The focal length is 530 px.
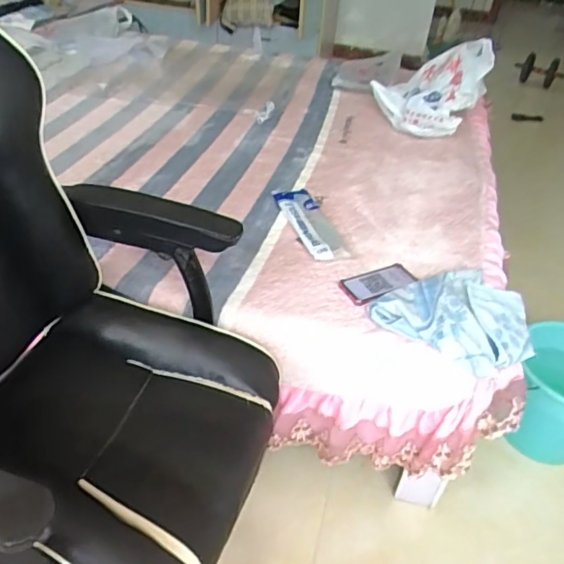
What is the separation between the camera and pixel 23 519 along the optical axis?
500 mm

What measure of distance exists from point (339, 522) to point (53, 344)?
755 mm

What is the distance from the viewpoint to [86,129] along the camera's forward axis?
183.8 cm

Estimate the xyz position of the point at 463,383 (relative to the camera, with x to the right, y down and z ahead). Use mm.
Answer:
(347, 194, 1017)

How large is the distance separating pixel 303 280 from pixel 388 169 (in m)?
0.656

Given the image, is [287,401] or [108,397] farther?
[287,401]

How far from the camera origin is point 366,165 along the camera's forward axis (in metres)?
1.681

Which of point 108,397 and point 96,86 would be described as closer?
point 108,397

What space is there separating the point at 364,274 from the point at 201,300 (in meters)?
0.394

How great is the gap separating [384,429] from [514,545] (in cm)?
44.9

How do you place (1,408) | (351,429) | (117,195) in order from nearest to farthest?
(1,408) → (117,195) → (351,429)

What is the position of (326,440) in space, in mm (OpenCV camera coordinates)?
(101, 359, 1203)

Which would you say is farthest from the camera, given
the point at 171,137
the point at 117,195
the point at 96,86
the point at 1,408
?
the point at 96,86

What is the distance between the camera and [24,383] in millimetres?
898

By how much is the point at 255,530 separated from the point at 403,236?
789 mm

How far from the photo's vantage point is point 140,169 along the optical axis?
1654 mm

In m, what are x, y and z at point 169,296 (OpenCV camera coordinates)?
(-0.233, 0.030, 1.105)

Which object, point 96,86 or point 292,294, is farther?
point 96,86

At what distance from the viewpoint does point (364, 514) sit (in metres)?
1.245

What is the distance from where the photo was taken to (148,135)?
1.856 meters

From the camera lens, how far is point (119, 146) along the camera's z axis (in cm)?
171.7

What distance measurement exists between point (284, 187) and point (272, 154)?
0.690ft

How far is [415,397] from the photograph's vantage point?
3.483 ft
